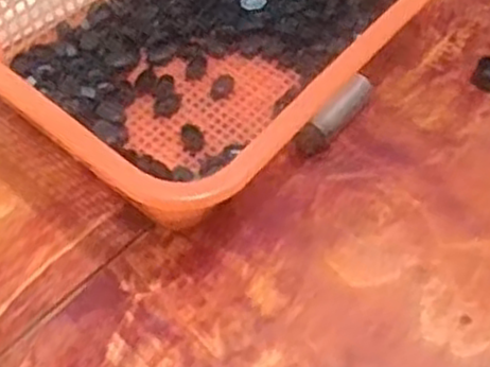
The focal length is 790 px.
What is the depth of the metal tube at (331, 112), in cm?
58.1
